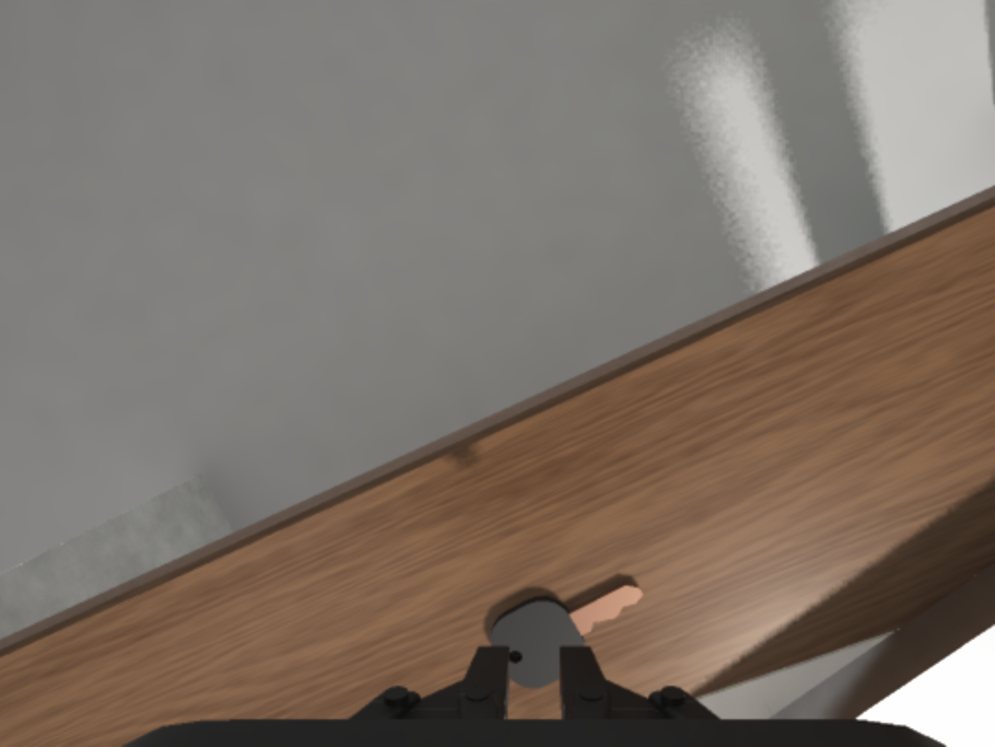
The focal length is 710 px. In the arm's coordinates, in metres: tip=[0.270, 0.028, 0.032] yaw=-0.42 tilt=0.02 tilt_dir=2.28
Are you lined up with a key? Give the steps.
Key: at (551, 629)
Spot straight below the gripper: (536, 580)
Offset right in the image ~ 0.004 m
Offset up in the image ~ -0.014 m
Image right, in the arm's axes = (cos(yaw), sin(yaw)) = (cos(-0.42), sin(-0.42)) = (0.913, -0.408)
Image up, in the arm's axes = (-sin(yaw), cos(yaw)) = (0.408, 0.913)
Move = offset right * image right + offset up * image up = 0.004 * (0.913, -0.408) + (-0.014) * (0.408, 0.913) = (-0.002, -0.014) m
Goal = tip + move = (0.270, 0.028) + (-0.002, -0.014) = (0.268, 0.014) m
Distance to move = sqrt((-0.002)**2 + (-0.014)**2) = 0.014 m
Lined up (within 0.02 m)? 0.014 < 0.02, so yes
